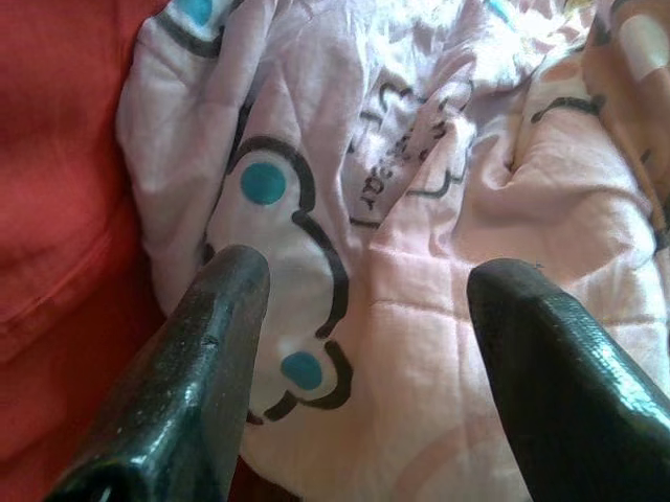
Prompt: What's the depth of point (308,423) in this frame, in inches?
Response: About 11.1 in.

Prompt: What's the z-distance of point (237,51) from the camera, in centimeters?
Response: It's 25.9 cm away.

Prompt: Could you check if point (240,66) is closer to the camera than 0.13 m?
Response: nope

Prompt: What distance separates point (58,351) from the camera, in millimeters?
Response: Its depth is about 262 mm.

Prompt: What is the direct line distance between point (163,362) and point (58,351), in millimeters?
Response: The distance is about 255 mm.

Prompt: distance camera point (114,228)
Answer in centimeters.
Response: I'd say 27.2 cm.

